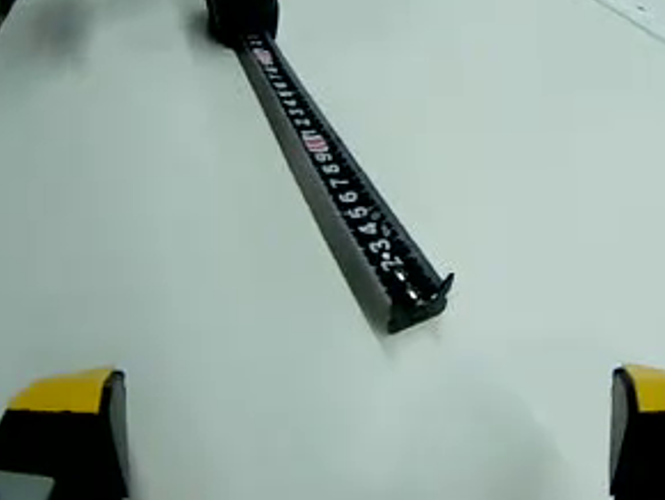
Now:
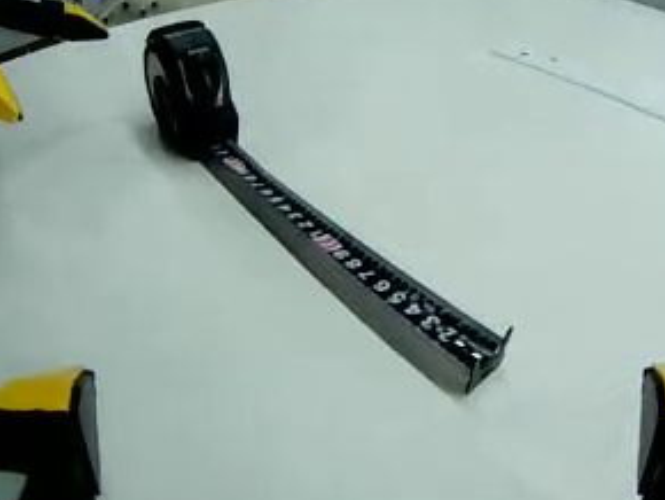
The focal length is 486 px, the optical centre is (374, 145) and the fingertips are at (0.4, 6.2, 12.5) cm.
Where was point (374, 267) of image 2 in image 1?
[350, 176]
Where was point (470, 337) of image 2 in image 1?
[411, 272]
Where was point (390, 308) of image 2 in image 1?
[345, 223]
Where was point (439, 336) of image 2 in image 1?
[382, 262]
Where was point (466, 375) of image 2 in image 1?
[390, 312]
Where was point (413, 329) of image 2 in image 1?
[358, 250]
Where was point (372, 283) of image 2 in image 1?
[340, 192]
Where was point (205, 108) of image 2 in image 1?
out of view
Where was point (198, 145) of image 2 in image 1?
[233, 32]
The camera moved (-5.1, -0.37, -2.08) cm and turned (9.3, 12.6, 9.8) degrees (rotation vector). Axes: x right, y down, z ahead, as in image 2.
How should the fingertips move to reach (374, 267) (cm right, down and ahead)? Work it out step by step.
In image 1: (350, 176)
Lens distortion: small
With the camera's turn undone = (350, 176) rotated by (-9.3, -12.6, -9.8) degrees = (251, 273)
Parallax in x = 251 − 374 = -123 px
Pixels from centre = 251 − 374 = -123 px
Depth = (focal length × move right − pixels from centre × move ahead) ÷ parallax = (486 × (-5.1) − (-123) × (-2.08)) ÷ (-123) = (-2478.6 − 255.84) ÷ (-123) = -2734.44 ÷ (-123) = 22.2 cm
Right of the camera = (x − centre x) × depth ÷ focal length = (374 − 374) × 22.2 ÷ 486 = 0.0 cm
Down from the camera = (y − centre y) × depth ÷ focal length = (267 − 145) × 22.2 ÷ 486 = 5.6 cm
Offset = (right, down, depth) − fingertips = (0.0, 5.6, 22.2) − (0.4, 6.2, 12.5) = (-0.4, -0.6, 9.7) cm
Would the fingertips close on that exact spot? no
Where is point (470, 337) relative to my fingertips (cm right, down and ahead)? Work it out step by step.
In image 1: (411, 272)
Lens distortion: noticeable, but triangulation still works here
With the camera's turn undone = (411, 272) rotated by (-9.3, -12.6, -9.8) degrees = (332, 362)
Parallax in x = 332 − 470 = -138 px
Pixels from centre = 332 − 374 = -42 px
Depth = (focal length × move right − pixels from centre × move ahead) ÷ parallax = (486 × (-5.1) − (-42) × (-2.08)) ÷ (-138) = (-2478.6 − 87.36) ÷ (-138) = -2565.96 ÷ (-138) = 18.6 cm
Right of the camera ≈ 3.9 cm
Down from the camera ≈ 7.9 cm
Offset = (right, down, depth) − fingertips = (3.9, 7.9, 18.6) − (0.4, 6.2, 12.5) = (3.5, 1.7, 6.1) cm
Would the fingertips close on that exact spot? no
